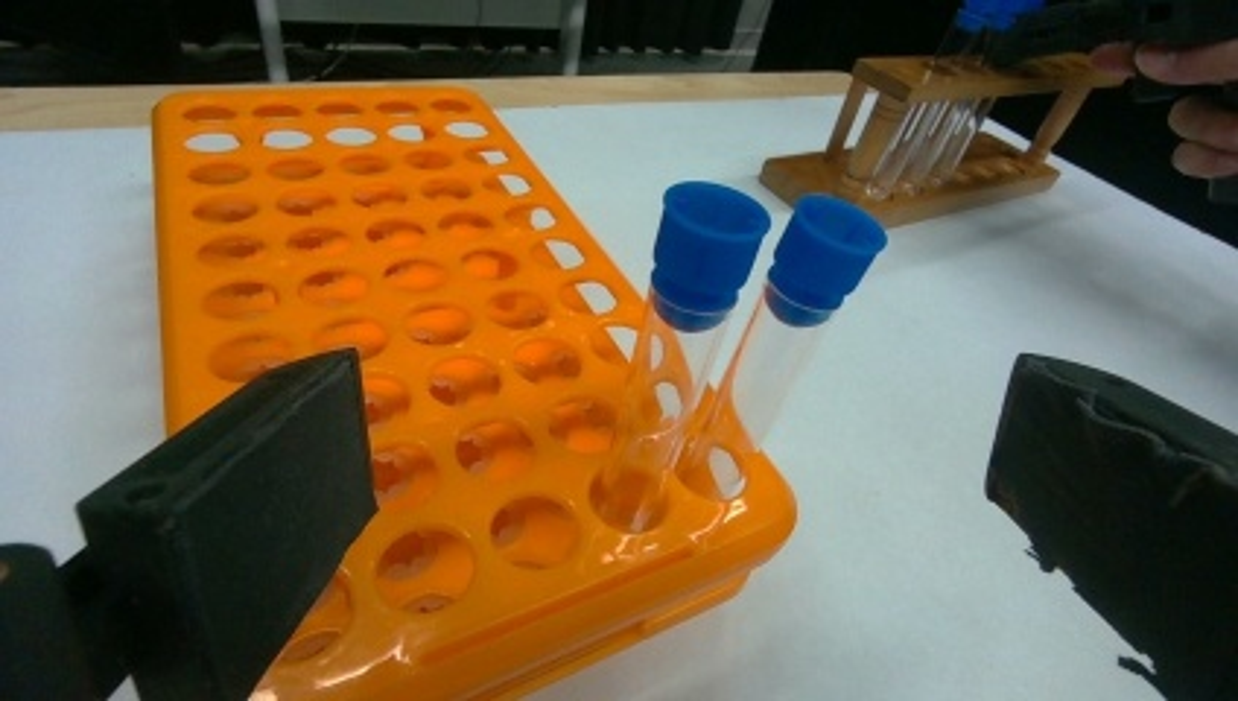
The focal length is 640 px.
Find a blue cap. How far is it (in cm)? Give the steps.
Location: (830, 243)
Opposite edges: (777, 313), (854, 206)
Apparent span = √((854 - 777)² + (313 - 206)²) = 132 px
Physical span ≈ 2.3 cm
Depth = focal length · physical span / apparent span = 640 · 2.3 / 132 = 11.2 cm
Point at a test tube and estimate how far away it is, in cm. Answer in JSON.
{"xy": [716, 223], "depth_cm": 9.2}
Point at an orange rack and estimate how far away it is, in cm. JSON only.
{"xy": [372, 229], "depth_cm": 19.9}
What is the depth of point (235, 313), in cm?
16.2
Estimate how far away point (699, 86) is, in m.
0.55
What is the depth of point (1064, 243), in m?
0.40
